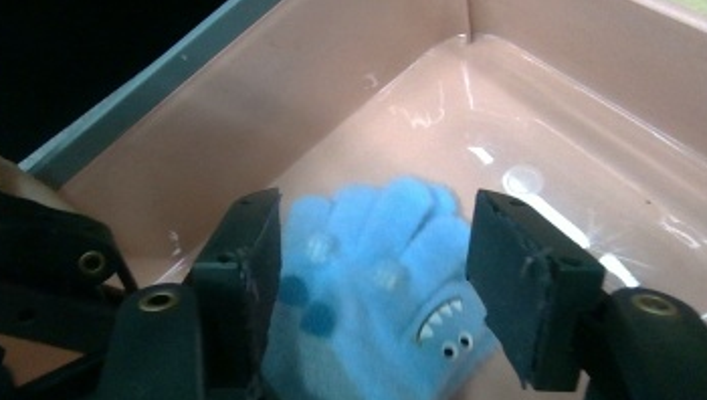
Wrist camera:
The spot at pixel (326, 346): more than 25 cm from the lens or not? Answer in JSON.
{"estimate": false}
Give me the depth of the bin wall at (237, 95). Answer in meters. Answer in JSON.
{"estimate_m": 0.183}
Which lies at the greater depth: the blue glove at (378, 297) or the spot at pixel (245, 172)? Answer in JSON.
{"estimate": "spot at pixel (245, 172)"}
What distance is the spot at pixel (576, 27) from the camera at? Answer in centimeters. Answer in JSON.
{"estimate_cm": 17.9}
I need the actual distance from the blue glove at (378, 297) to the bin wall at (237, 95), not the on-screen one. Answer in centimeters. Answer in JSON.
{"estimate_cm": 10.1}
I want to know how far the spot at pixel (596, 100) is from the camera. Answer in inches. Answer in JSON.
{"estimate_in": 7.6}
